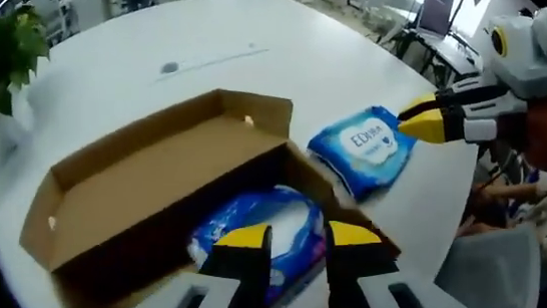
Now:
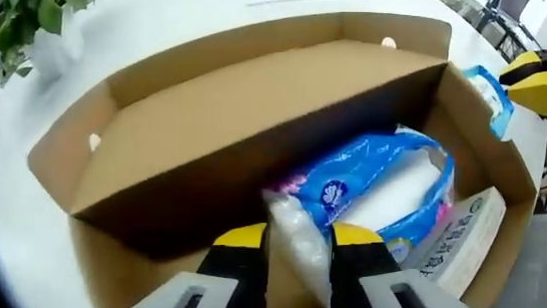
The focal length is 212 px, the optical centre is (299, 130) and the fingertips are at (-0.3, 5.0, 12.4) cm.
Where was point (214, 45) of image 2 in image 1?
[120, 139]
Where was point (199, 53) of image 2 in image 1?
[112, 145]
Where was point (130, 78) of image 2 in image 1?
[67, 169]
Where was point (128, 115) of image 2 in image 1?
[71, 198]
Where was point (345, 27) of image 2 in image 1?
[223, 103]
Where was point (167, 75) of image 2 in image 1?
[92, 165]
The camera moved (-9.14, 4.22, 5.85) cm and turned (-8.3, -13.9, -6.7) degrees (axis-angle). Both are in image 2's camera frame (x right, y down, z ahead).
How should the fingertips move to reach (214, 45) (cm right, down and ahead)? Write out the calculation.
Same point in image 1: (120, 139)
Lens distortion: too large to triangulate
Estimated depth ≈ 19.4 cm
Right of the camera ≈ -8.8 cm
Down from the camera ≈ -8.8 cm
Offset = (right, down, depth) - fingertips = (-8.8, -8.8, 19.4) - (-0.3, 5.0, 12.4) = (-8.5, -13.8, 7.0) cm
Would the fingertips close on that exact spot? no
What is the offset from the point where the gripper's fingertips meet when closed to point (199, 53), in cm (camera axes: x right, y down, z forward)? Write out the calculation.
Same point in image 1: (112, 145)
Lens distortion: too large to triangulate
Estimated depth ≈ 19.0 cm
Right of the camera ≈ -10.2 cm
Down from the camera ≈ -7.9 cm
Offset = (right, down, depth) - fingertips = (-10.2, -7.9, 19.0) - (-0.3, 5.0, 12.4) = (-9.9, -12.9, 6.6) cm
Would the fingertips close on that exact spot? no
